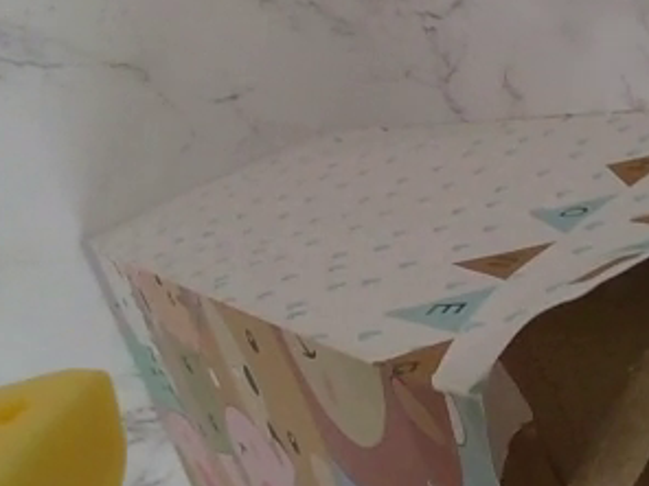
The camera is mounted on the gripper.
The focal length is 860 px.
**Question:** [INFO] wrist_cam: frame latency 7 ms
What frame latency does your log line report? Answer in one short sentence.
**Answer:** The log reports a frame latency of 7 ms.

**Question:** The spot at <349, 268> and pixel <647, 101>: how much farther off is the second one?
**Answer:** About 29.1 centimetres.

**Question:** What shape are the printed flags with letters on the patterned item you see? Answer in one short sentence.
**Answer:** The printed flags are triangular.

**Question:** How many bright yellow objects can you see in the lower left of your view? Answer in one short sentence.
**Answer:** There is one bright yellow object.

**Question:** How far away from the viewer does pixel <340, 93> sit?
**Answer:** About 37.7 centimetres.

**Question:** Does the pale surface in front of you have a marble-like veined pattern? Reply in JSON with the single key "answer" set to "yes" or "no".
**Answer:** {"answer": "yes"}

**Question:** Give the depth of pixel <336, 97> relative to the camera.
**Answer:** About 37.6 centimetres.

